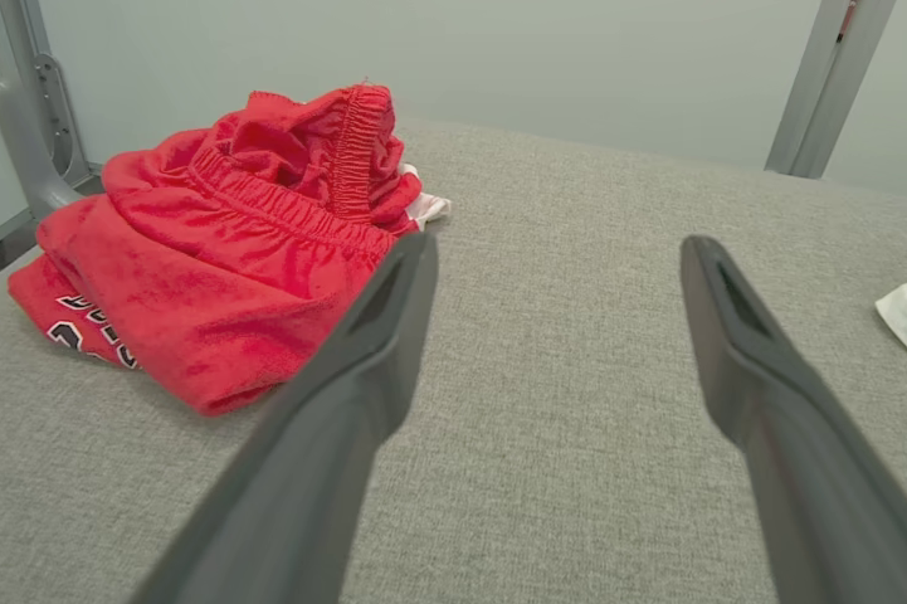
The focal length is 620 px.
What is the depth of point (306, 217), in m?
0.259
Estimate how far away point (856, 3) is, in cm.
66.9
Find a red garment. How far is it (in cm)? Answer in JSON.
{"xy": [195, 277], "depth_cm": 22.6}
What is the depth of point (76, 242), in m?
0.238
